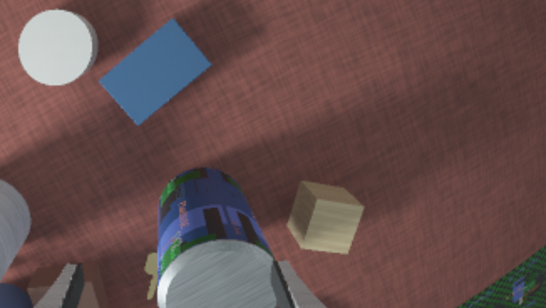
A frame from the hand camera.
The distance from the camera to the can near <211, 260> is 0.200 metres.
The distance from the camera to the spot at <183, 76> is 0.264 metres.
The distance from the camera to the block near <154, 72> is 0.258 metres.
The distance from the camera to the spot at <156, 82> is 0.260 metres.
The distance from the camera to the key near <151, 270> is 0.322 metres.
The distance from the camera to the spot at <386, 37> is 0.321 metres.
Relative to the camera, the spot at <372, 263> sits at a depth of 0.377 metres.
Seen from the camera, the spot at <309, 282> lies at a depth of 0.365 metres.
